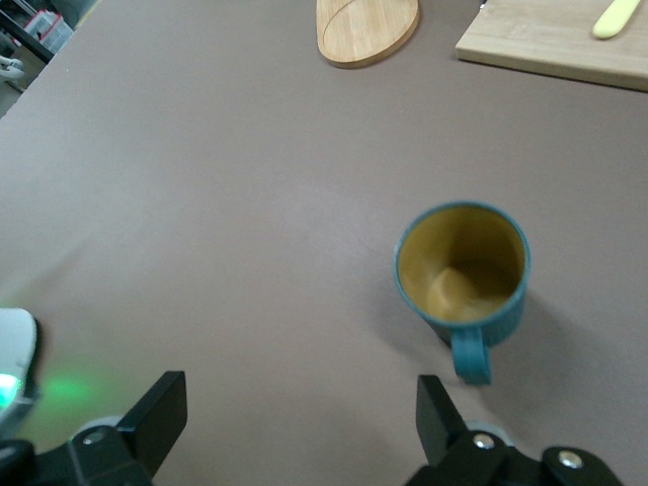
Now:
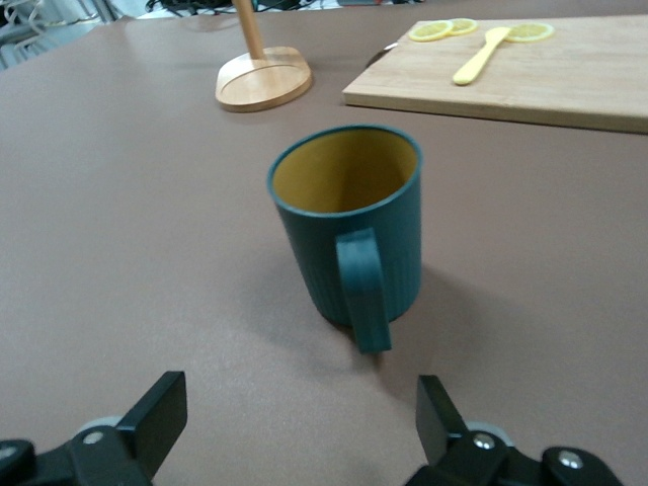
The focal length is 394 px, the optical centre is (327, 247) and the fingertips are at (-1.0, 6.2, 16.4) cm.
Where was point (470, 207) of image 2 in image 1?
[586, 224]
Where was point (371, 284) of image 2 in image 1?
[476, 368]
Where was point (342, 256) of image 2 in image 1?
[455, 351]
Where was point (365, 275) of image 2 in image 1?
[472, 363]
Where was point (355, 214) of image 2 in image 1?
[467, 326]
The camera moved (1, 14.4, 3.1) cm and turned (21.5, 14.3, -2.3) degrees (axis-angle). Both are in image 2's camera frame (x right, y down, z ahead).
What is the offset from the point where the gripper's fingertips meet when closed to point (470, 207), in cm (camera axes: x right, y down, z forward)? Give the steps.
Same point in image 1: (586, 224)
Lens distortion: small
Without the rotation = (586, 224) rotated by (-21.5, -14.3, 2.3) degrees = (469, 379)
Parallax in y = 379 - 207 = 172 px
Pixels from centre = 379 - 247 = 132 px
Depth = (focal length * move down - pixels from centre * move ahead) / parallax = (394 * 14.4 - 132 * 3.1) / 172 = (5673.6 - 409.2) / 172 = 5264.4 / 172 = 30.6 cm
Right of the camera = (x - centre x) * depth / focal length = (470 - 327) * 30.6 / 394 = 11.1 cm
Down from the camera = (y - centre y) * depth / focal length = (207 - 247) * 30.6 / 394 = -3.1 cm
From the fingertips = (right, down, depth) - fingertips = (11.1, -3.1, 30.6) - (-1.0, 6.2, 16.4) = (12.1, -9.3, 14.2) cm
Would closing now pinch that exact spot? no
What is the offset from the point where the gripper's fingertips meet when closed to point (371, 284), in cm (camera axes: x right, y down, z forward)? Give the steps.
Same point in image 1: (476, 368)
Lens distortion: small
Without the rotation = (476, 368) rotated by (-21.5, -14.3, 2.3) degrees = (381, 551)
Parallax in y = 551 - 284 = 267 px
Pixels from centre = 551 - 247 = 304 px
Depth = (focal length * move down - pixels from centre * move ahead) / parallax = (394 * 14.4 - 304 * 3.1) / 267 = (5673.6 - 942.4) / 267 = 4731.2 / 267 = 17.7 cm
Right of the camera = (x - centre x) * depth / focal length = (371 - 327) * 17.7 / 394 = 2.0 cm
Down from the camera = (y - centre y) * depth / focal length = (284 - 247) * 17.7 / 394 = 1.7 cm
From the fingertips = (right, down, depth) - fingertips = (2.0, 1.7, 17.7) - (-1.0, 6.2, 16.4) = (3.0, -4.5, 1.3) cm
Would closing now pinch that exact spot? no
